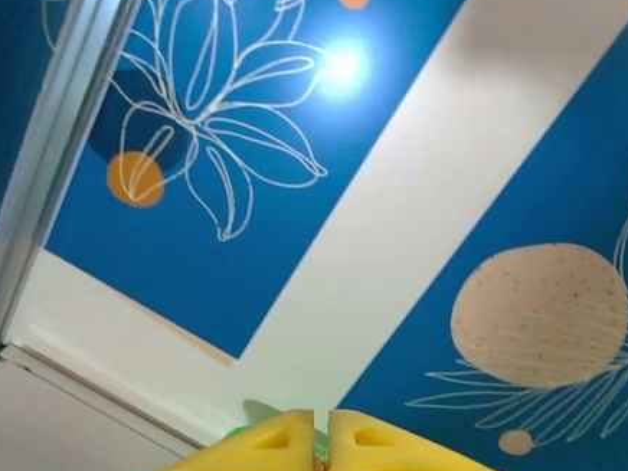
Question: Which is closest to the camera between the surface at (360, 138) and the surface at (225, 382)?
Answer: The surface at (360, 138).

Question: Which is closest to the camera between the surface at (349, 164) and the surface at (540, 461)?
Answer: The surface at (349, 164).

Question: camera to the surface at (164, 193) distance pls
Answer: Approx. 22.9 inches.

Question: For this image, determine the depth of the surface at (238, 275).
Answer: Approx. 23.8 inches.

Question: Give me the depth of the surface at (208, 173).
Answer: Approx. 22.3 inches.

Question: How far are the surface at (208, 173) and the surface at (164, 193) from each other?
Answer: Approx. 2.1 inches.

